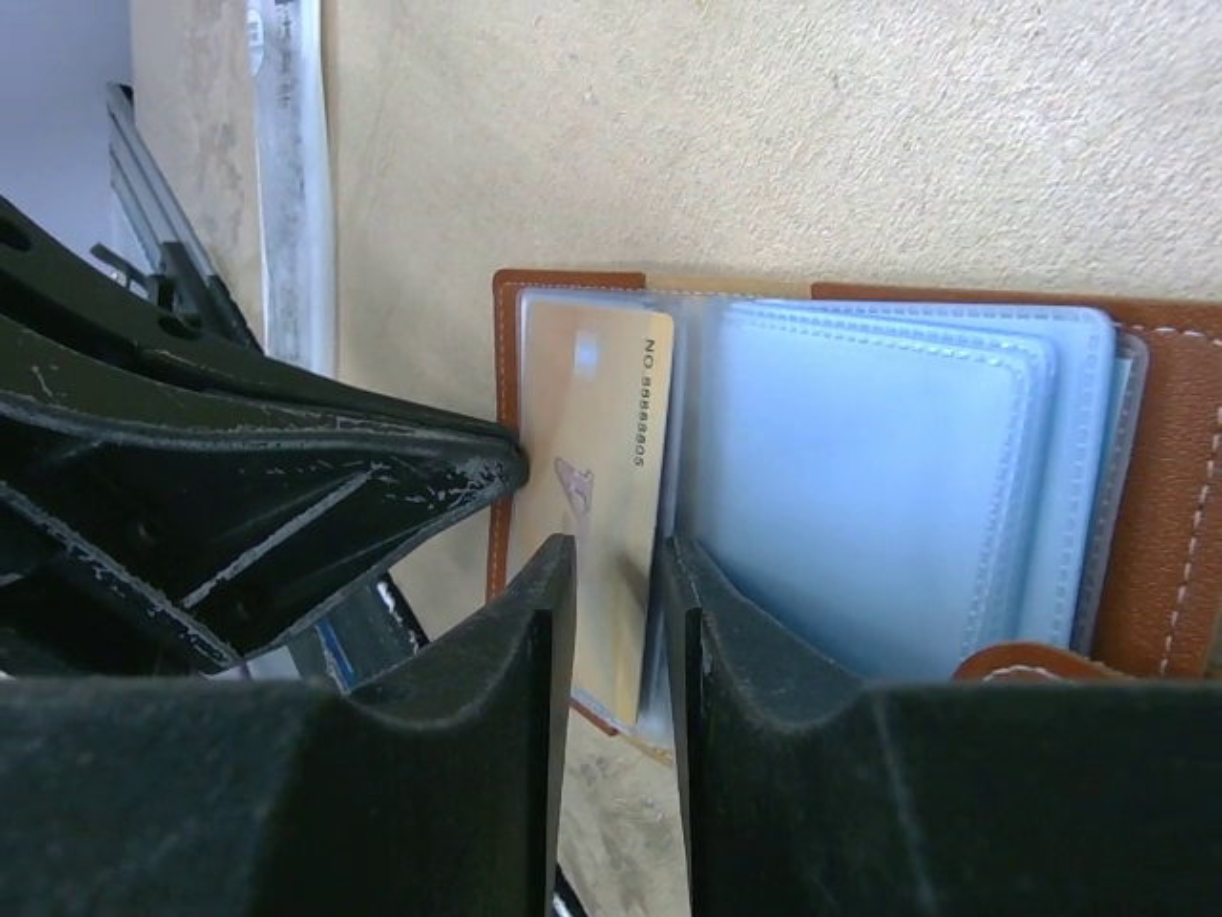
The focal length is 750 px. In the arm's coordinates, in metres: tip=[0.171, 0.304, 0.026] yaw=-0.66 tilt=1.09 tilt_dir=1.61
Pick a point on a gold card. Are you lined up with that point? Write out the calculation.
Gold card: pixel (596, 362)
Going straight down, the gripper lands at: (637, 544)
Offset right in the image: about -0.012 m
Offset up in the image: about 0.037 m
Image right, in the arm's axes = (cos(yaw), sin(yaw)) = (cos(-0.66), sin(-0.66)) = (0.790, -0.613)
Image up, in the arm's axes = (-sin(yaw), cos(yaw)) = (0.613, 0.790)
Move = offset right * image right + offset up * image up = -0.012 * (0.790, -0.613) + 0.037 * (0.613, 0.790) = (0.013, 0.037) m
Target = tip + move = (0.171, 0.304) + (0.013, 0.037) = (0.184, 0.341) m
Length of the move = sqrt(0.013^2 + 0.037^2) = 0.039 m
Lined up (within 0.02 m)? 0.039 >= 0.02, so no
